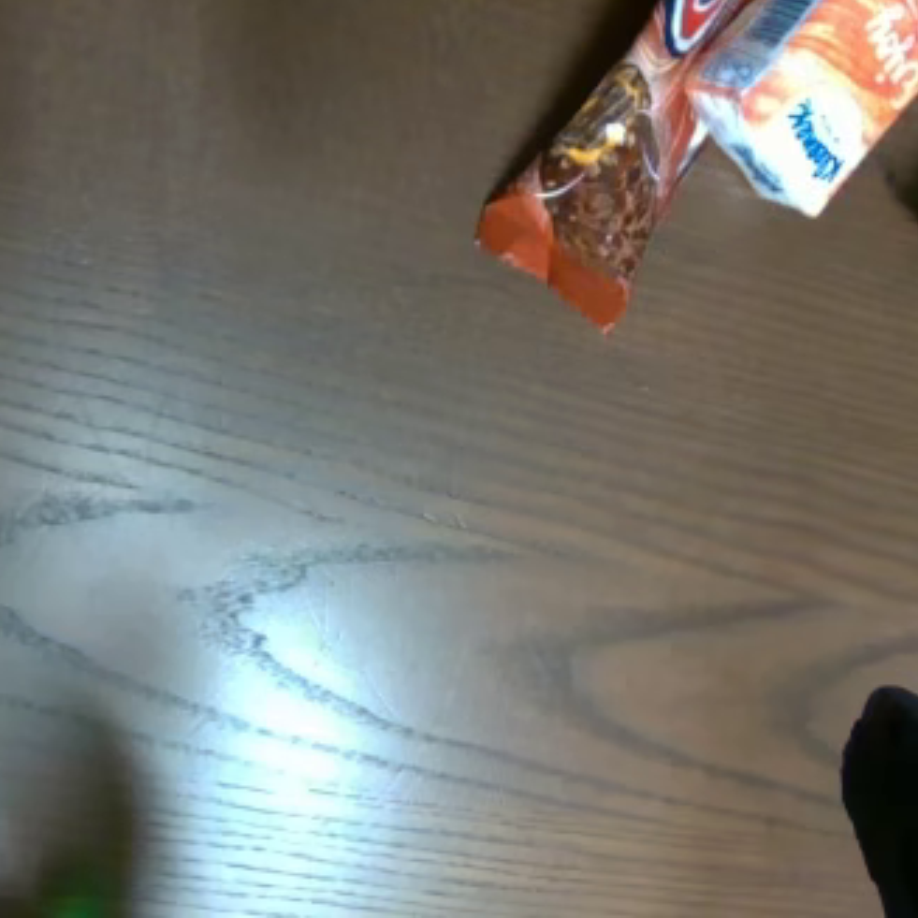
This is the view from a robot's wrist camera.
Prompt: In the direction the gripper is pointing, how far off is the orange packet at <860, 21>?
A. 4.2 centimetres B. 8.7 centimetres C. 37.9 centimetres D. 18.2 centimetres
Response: D

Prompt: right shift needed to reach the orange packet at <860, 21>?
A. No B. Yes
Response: B

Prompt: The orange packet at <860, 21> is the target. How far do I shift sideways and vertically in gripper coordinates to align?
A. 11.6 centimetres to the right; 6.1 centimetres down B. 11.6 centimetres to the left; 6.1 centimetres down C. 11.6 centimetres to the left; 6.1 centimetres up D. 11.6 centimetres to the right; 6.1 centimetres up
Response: D

